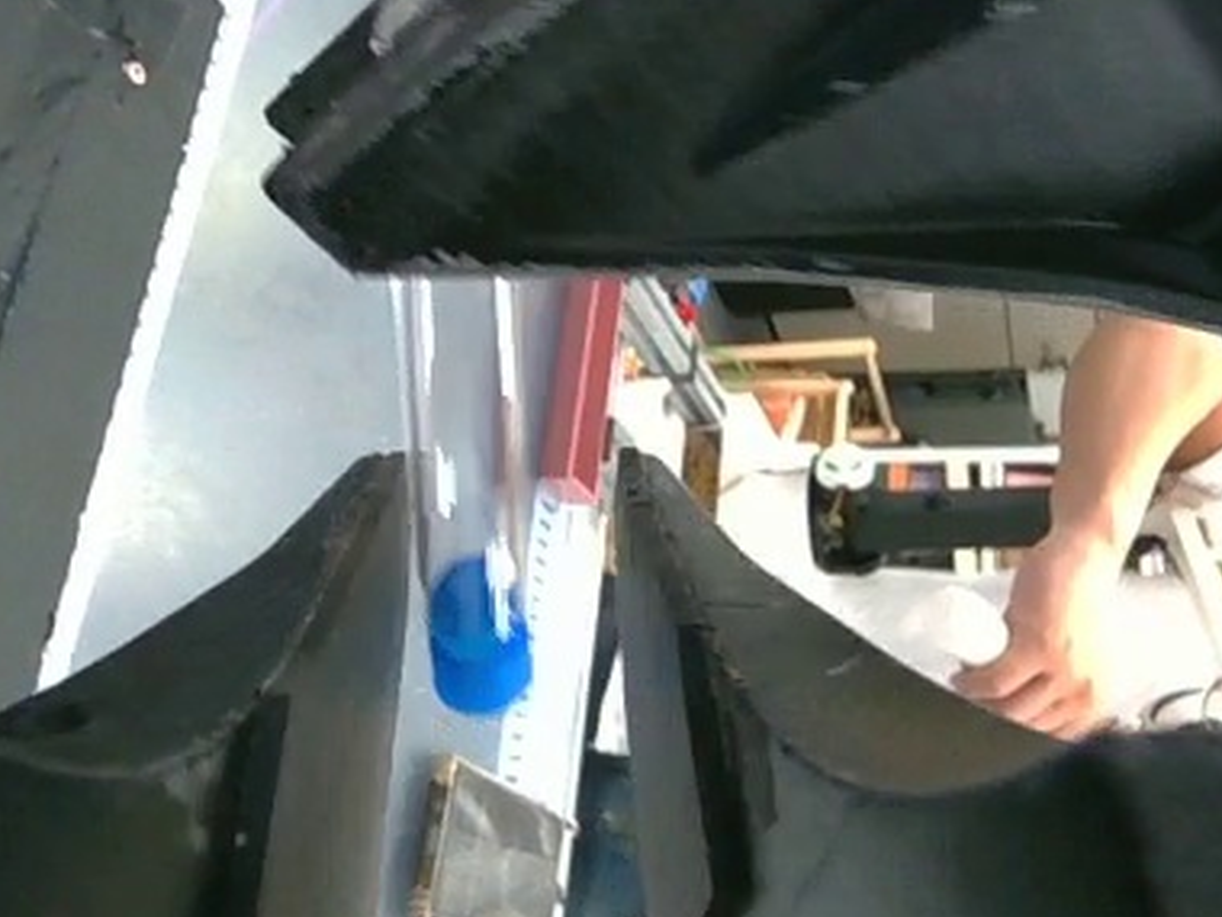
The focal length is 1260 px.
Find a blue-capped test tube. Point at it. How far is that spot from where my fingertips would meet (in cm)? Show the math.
Where the fingertips would meet: at (506, 482), depth ~ 14.9 cm
Blue-capped test tube: at (458, 352), depth ~ 12.3 cm
Ahead = object depth - fingertip depth = 12.3 - 14.9 = -2.6 cm
Right of the fingertips ~ -0.5 cm
Down from the fingertips ~ -1.6 cm
Total distance = sqrt(ahead**2 + right**2 + down**2) = sqrt((-2.6)**2 + (-0.5)**2 + (-1.6)**2) = 3.1 cm
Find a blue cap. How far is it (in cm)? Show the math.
Position in the image: (477, 664)
Edges: (433, 642), (528, 630)
Apparent span = sqrt((528 - 433)**2 + (642 - 630)**2) = 96 px
Real span ~ 1.1 cm
Distance from the camera = focal length * real span / apparent span = 1260 * 1.1 / 96 = 14.4 cm
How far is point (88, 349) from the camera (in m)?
0.400
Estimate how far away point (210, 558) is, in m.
0.451
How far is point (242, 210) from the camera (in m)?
0.482
